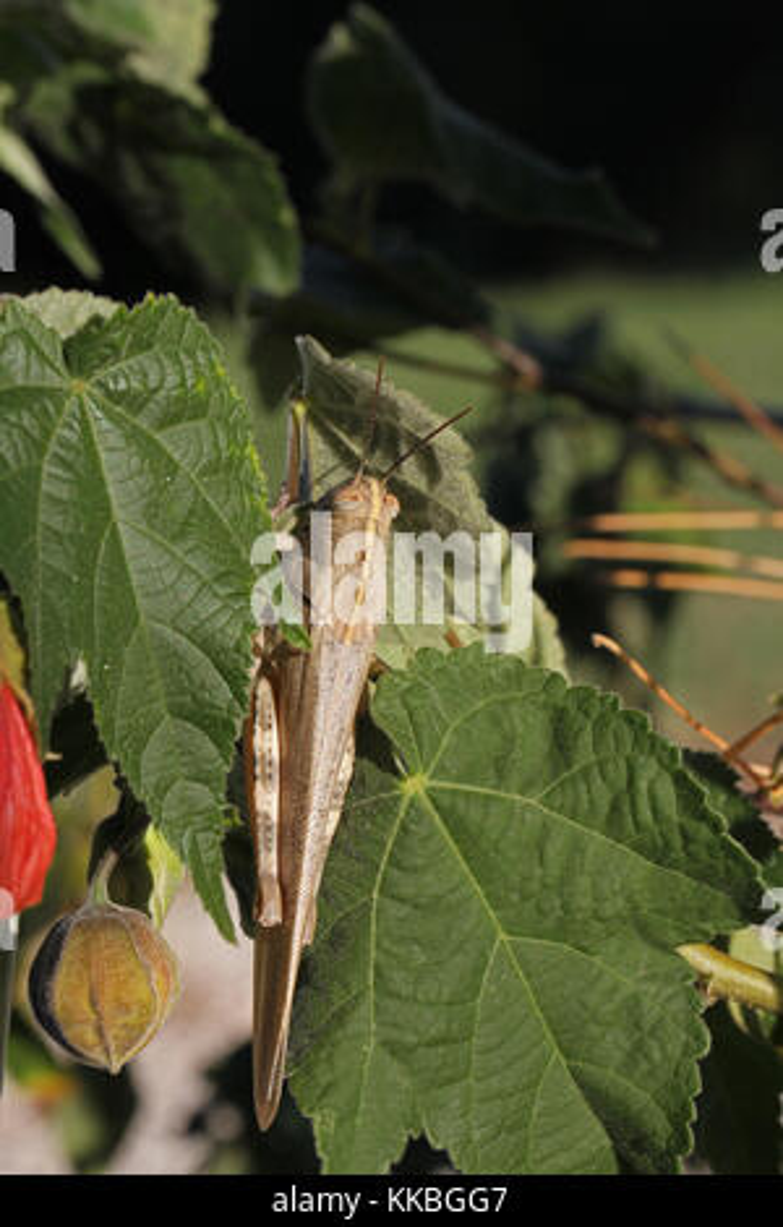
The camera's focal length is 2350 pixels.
> Can you tell whether the green leaf located at (x=512, y=930) is broader than 2.4 cm? True or false?
True.
> How long would the grasshopper be if I held it up to a ruler (cm)? Just the number.
7.0
> What's the minimum gripper opening that fits around the grasshopper (cm)? Just the number.
1.0
> How wide must the gripper open to fit around the yellow seed pod located at (x=103, y=982) (cm)? Just the number.
1.4
